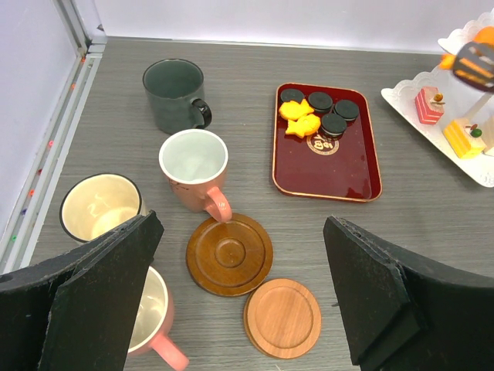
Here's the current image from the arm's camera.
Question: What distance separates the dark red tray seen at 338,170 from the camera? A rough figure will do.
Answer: 49cm.

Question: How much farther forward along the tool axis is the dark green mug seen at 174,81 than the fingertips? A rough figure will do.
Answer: 37cm.

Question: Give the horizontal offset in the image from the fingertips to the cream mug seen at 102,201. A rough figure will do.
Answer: 18cm to the left.

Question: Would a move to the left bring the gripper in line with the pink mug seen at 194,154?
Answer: Yes.

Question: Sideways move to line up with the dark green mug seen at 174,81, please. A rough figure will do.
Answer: 11cm to the left.

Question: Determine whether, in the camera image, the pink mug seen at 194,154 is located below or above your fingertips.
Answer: Above.

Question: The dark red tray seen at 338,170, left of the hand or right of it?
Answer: Right.

